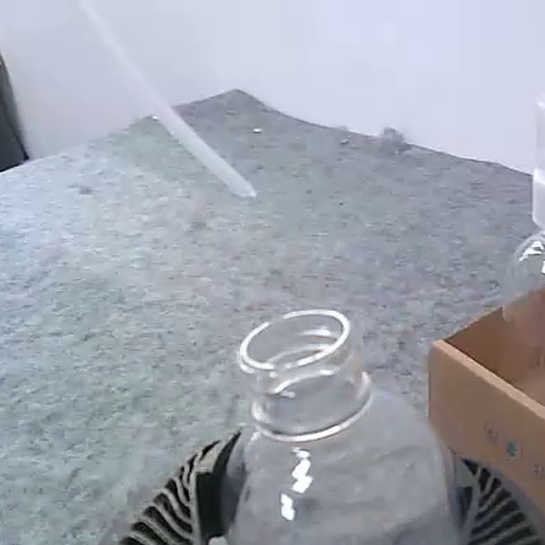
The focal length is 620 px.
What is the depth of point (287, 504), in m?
0.110
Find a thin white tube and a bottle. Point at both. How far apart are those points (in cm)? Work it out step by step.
Thin white tube: pixel (192, 146), depth ≈ 61.7 cm
Bottle: pixel (340, 509), depth ≈ 10.7 cm
Offset across the image ≈ 27.2 cm
Depth offset = 61.7 - 10.7 = 51.0 cm
Distance = √(offset across the image² + depth offset²) = √(27.2² + 51.0²) = 57.8 cm
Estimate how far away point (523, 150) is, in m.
0.515
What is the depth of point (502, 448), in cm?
25.3
